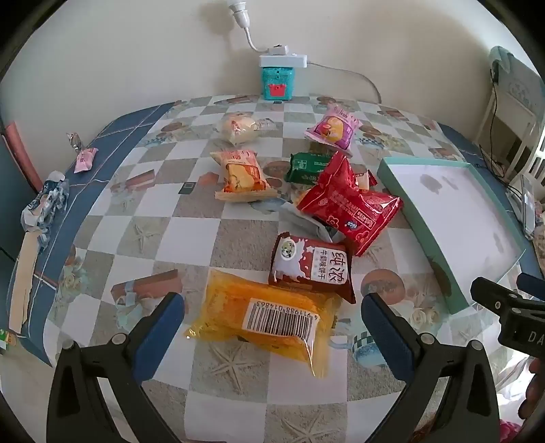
The direct distance between the orange packet at [266, 322] and the bright red packet at [347, 204] works out to 11.7 centimeters.
The bright red packet at [347, 204] lies at roughly 17.2 centimeters from the camera.
In the real scene, the teal tin at [277, 83] and the spot at pixel [341, 336] are separated by 51.7 centimeters, point to point.
When the dark red packet at [312, 266] and the orange packet at [266, 322] are compared by distance to the camera, the closer is the orange packet.
The vector from the dark red packet at [312, 266] to the spot at pixel [246, 158] has a length of 15.7 centimeters.
From the look of it, the teal tin at [277, 83] is 41.0 centimeters from the camera.
